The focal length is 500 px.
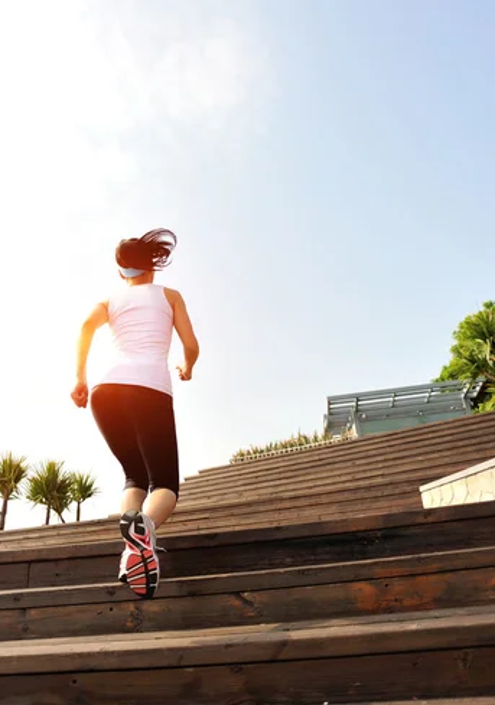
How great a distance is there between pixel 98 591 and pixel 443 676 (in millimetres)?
1304

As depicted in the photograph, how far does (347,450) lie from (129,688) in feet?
20.1

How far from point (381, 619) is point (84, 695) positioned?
3.36 ft

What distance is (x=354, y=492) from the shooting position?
4492 mm

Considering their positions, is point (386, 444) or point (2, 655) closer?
point (2, 655)

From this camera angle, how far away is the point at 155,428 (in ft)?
7.65

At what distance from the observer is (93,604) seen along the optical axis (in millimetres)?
2012

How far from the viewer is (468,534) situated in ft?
6.99

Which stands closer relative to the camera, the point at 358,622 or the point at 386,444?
the point at 358,622

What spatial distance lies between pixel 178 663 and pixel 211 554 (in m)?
0.74

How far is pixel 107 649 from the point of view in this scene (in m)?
1.63

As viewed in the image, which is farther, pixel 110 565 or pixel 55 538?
pixel 55 538

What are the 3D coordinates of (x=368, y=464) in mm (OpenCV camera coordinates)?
(1596, 1495, 6669)

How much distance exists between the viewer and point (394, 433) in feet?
24.5

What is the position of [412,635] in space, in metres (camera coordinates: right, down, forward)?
(0.49, 0.85, 1.51)

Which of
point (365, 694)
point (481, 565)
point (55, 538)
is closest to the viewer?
point (365, 694)

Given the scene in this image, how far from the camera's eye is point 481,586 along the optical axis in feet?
5.99

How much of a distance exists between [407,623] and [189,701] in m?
0.73

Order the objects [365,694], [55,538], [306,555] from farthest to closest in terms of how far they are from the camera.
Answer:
1. [55,538]
2. [306,555]
3. [365,694]

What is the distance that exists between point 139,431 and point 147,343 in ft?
1.48

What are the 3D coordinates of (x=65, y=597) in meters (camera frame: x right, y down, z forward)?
(-0.75, 1.02, 2.04)

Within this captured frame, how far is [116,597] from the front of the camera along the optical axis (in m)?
2.01

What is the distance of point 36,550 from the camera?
2423mm
